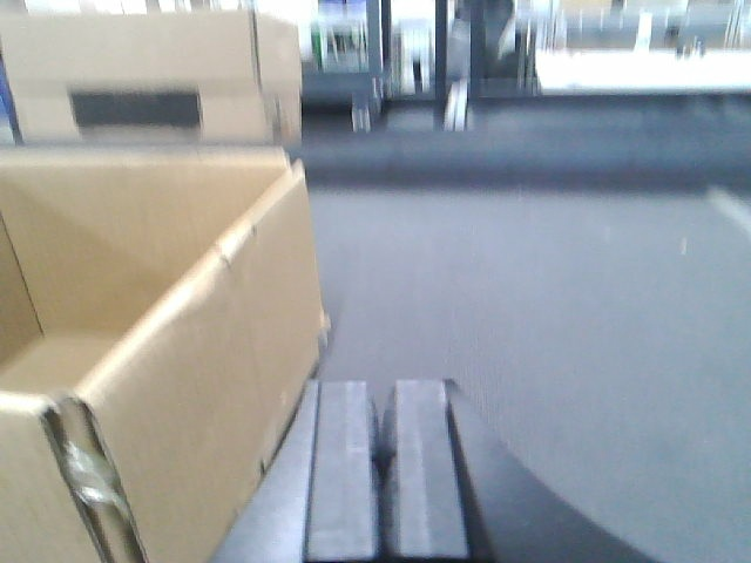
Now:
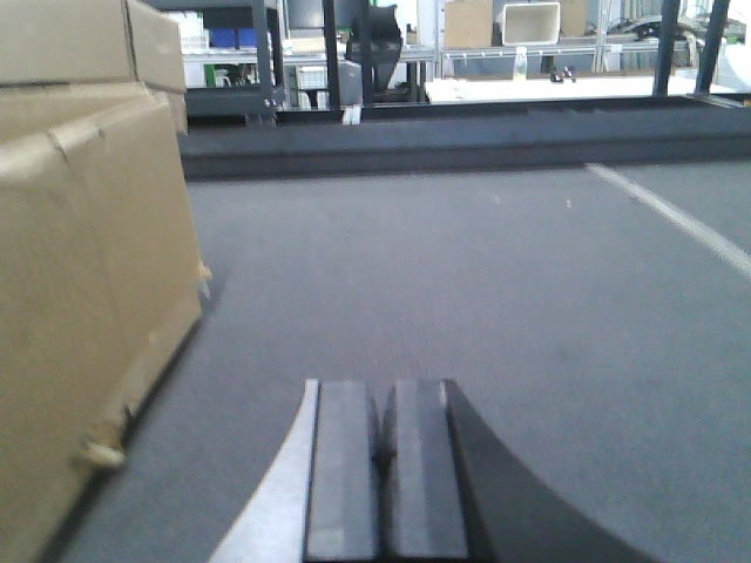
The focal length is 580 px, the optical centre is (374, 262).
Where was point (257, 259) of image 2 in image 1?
[367, 291]
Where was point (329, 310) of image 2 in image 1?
[434, 362]
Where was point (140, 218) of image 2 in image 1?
[279, 292]
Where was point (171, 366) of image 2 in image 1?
[294, 411]
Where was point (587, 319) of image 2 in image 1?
[693, 405]
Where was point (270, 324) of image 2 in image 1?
[380, 373]
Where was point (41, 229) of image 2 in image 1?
[213, 342]
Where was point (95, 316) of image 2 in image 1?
[245, 396]
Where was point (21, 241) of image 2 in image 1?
[200, 360]
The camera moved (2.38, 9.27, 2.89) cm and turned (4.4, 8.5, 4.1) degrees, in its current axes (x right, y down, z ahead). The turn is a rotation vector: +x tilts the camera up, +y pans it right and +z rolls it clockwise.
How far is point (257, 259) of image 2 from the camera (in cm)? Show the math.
In image 1: (367, 291)
Lens distortion: small
Corrected for the turn = (367, 291) rotated by (-4.4, -8.5, -4.1) degrees = (284, 340)
Disparity in y = 340 - 259 = 81 px
Pixels from centre = 340 - 262 = 78 px
Depth = (focal length · move down - pixels from centre · move ahead) / disparity = (580 · 9.27 - 78 · 2.89) / 81 = (5376.6 - 225.42) / 81 = 5151.18 / 81 = 63.6 cm
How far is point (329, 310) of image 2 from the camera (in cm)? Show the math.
In image 1: (434, 362)
Lens distortion: small
Corrected for the turn = (434, 362) rotated by (-4.4, -8.5, -4.1) degrees = (357, 406)
Disparity in y = 406 - 310 = 96 px
Pixels from centre = 406 - 262 = 144 px
Depth = (focal length · move down - pixels from centre · move ahead) / disparity = (580 · 9.27 - 144 · 2.89) / 96 = (5376.6 - 416.16) / 96 = 4960.44 / 96 = 51.7 cm
